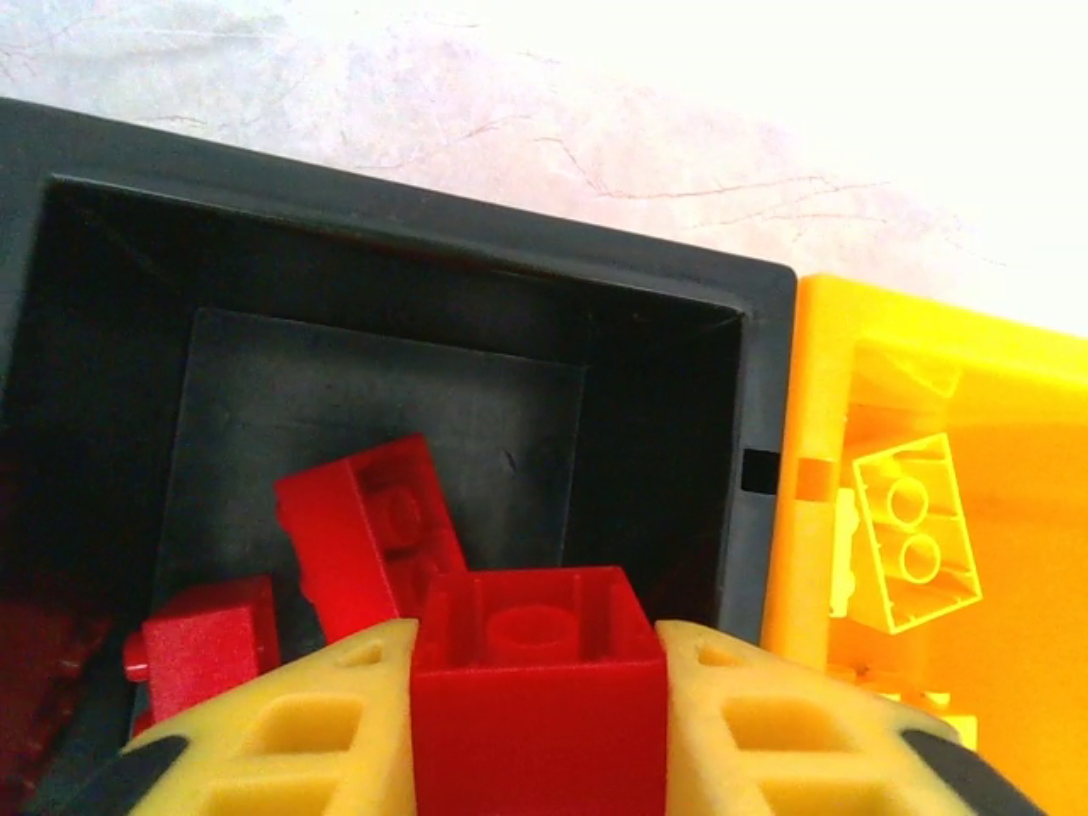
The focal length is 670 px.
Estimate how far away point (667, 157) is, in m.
0.192
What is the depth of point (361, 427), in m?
0.166
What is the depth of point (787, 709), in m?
0.066
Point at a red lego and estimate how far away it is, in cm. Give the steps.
Location: (538, 663)
Opposite edges: (410, 691), (667, 691)
Size in the image = 667 - 410 = 257 px
True size ≈ 2.6 cm
Depth = focal length · true size / size in the image = 670 · 2.6 / 257 = 6.8 cm
